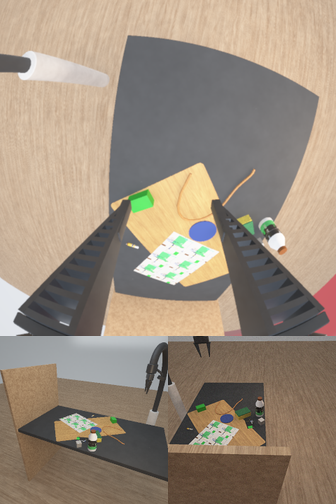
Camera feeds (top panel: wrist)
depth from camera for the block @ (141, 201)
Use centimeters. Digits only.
44.6
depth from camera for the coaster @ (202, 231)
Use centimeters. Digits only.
52.3
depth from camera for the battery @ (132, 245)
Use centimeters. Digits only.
55.0
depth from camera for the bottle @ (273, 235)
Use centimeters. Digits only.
43.5
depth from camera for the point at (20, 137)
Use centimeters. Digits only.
103.8
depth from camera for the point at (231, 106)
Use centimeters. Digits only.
38.2
